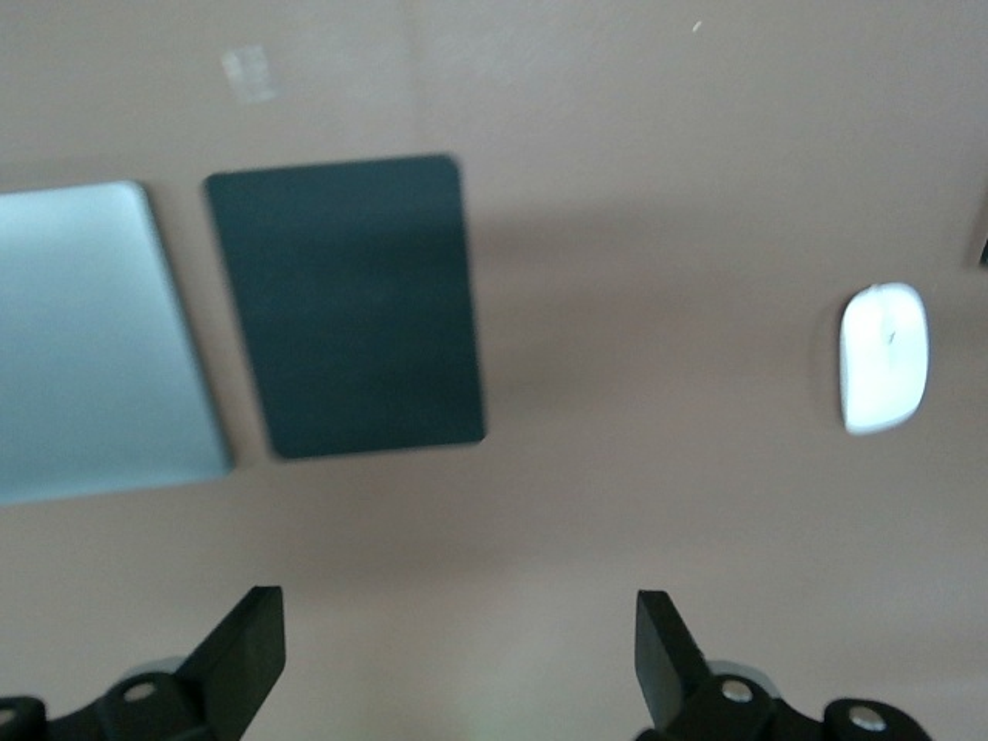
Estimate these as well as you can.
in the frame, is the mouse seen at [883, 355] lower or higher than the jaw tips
In the frame, the mouse seen at [883, 355] appears higher than the jaw tips.

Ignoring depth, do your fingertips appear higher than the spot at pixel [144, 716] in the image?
Yes.

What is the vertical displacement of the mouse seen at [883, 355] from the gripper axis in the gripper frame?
Nudge it 5.4 cm up.

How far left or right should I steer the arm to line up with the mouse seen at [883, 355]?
29.2 cm to the right, roughly.

